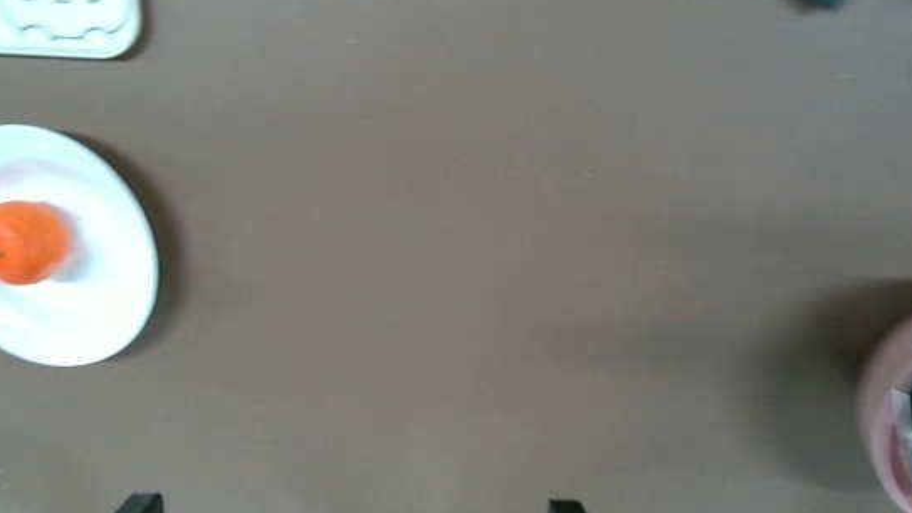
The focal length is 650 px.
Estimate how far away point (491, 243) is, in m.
0.554
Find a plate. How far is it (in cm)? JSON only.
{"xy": [69, 320], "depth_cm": 62.5}
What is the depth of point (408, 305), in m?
0.584
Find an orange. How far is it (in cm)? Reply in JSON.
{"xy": [20, 236], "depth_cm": 55.0}
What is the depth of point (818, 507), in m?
0.594
